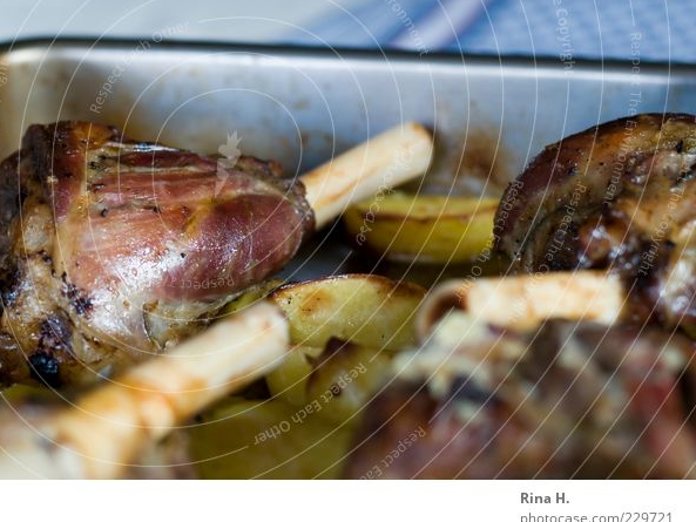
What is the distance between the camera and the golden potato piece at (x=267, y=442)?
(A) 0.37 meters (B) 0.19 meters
A

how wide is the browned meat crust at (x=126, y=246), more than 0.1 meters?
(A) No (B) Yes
A

